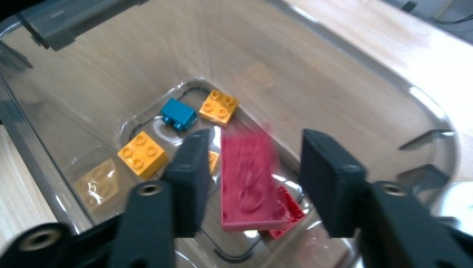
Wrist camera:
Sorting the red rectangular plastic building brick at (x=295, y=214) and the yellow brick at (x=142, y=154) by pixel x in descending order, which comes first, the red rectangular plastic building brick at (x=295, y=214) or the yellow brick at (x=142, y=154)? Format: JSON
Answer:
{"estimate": "the red rectangular plastic building brick"}
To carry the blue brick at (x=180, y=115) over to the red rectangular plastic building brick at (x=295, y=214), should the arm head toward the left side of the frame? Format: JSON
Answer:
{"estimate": "no"}
